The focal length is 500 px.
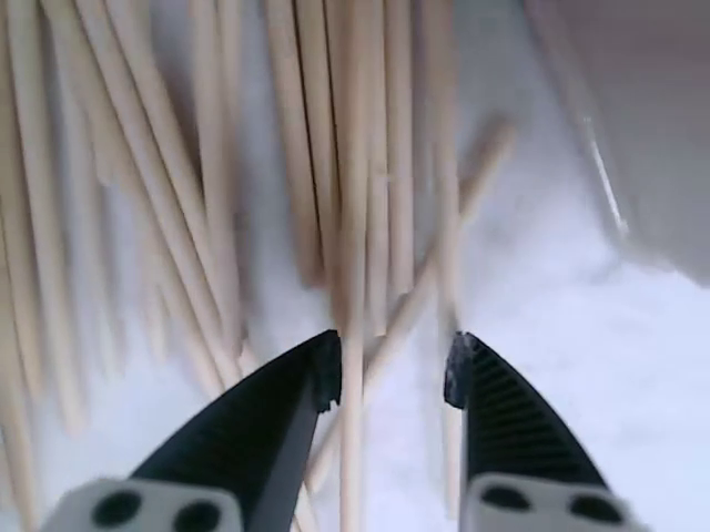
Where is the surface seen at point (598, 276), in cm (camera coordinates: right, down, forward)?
(6.7, 0.5, 13.6)

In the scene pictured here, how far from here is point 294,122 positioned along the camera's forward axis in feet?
0.397

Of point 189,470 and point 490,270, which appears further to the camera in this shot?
point 490,270

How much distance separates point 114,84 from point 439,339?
106 mm

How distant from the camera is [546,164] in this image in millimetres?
125

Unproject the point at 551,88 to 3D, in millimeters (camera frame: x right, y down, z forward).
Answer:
(48, -40, 118)

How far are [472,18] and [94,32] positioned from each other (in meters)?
0.086

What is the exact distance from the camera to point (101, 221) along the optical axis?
0.438 feet

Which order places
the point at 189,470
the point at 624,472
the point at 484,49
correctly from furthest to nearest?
the point at 624,472, the point at 484,49, the point at 189,470

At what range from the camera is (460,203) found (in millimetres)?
128

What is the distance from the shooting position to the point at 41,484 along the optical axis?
0.162 meters

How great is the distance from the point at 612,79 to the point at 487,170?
3.4cm

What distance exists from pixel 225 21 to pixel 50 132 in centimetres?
5.2

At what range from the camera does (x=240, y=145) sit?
0.413ft

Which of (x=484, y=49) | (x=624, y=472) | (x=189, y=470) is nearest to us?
(x=189, y=470)

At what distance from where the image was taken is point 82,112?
123mm

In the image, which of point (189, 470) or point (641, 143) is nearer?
point (189, 470)

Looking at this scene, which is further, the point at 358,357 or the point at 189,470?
the point at 358,357

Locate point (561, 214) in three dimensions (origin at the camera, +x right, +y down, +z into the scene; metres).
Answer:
(0.055, -0.011, 0.130)

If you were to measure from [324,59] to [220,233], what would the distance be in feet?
0.167

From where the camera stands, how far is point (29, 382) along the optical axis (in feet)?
0.489

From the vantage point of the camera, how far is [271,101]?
0.123m

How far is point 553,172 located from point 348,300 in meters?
0.061
